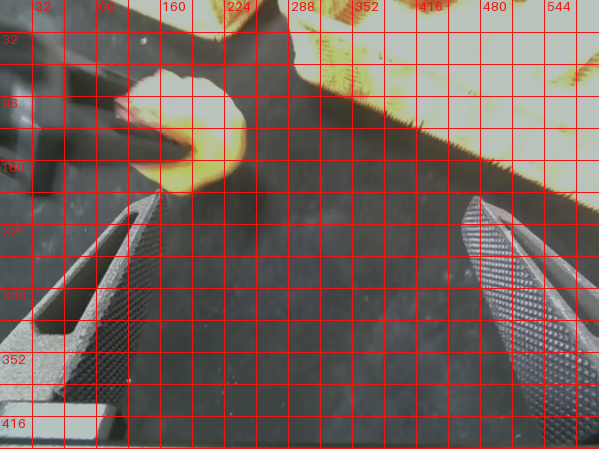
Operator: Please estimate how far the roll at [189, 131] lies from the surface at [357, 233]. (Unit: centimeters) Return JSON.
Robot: {"answer_cm": 13.2}
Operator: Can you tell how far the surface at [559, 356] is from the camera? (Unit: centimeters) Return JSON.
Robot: {"answer_cm": 8.7}
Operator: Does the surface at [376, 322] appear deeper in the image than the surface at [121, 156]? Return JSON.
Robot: {"answer": true}
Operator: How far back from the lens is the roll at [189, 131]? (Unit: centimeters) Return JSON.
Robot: {"answer_cm": 24.3}
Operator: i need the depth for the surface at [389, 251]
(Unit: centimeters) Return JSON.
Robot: {"answer_cm": 27.8}
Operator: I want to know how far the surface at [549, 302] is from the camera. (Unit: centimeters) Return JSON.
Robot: {"answer_cm": 9.1}
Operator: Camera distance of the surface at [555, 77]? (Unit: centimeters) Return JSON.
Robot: {"answer_cm": 29.9}
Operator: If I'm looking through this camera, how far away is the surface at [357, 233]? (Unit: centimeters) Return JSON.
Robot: {"answer_cm": 28.8}
